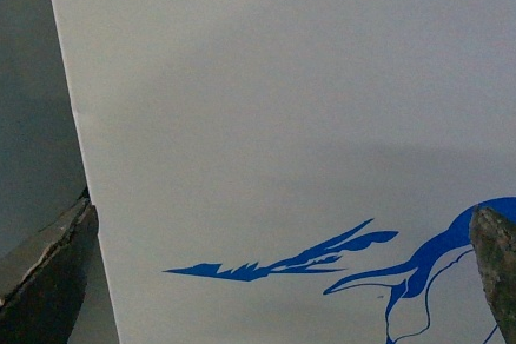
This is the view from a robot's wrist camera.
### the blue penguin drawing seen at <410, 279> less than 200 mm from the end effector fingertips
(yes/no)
yes

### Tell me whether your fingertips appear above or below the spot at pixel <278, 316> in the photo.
above

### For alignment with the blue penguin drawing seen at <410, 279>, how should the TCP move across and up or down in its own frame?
right 72 mm / down 108 mm

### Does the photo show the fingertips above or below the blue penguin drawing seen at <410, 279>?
above

